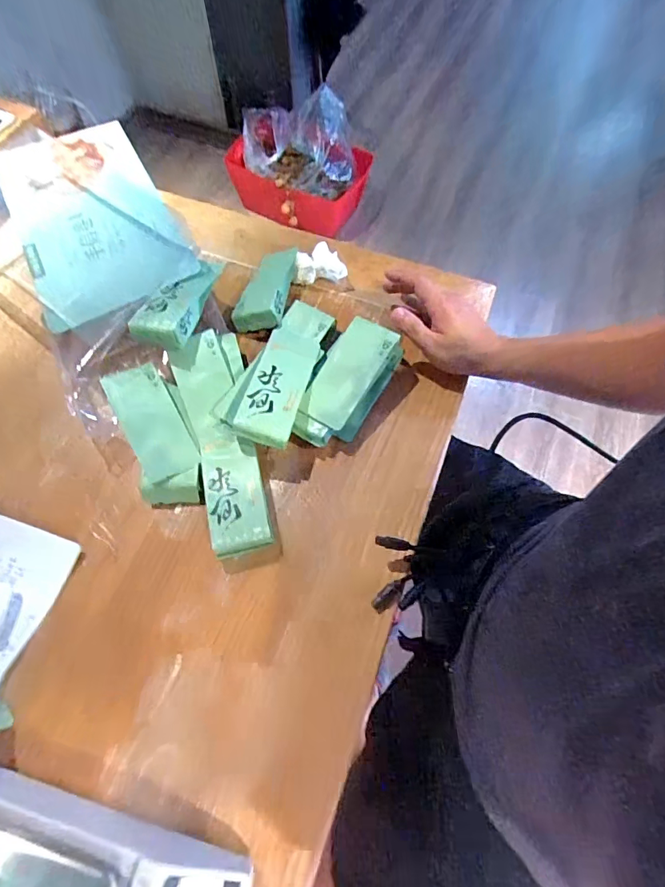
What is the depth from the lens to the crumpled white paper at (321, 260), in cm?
60.0
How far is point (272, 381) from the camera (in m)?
0.48
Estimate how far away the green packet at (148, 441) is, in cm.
47.8
